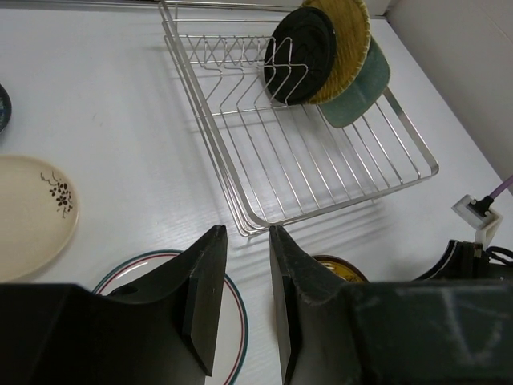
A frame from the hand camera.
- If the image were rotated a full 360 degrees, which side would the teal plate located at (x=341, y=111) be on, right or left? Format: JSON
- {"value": "right"}
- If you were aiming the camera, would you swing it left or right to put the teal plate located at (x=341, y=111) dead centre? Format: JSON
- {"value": "right"}
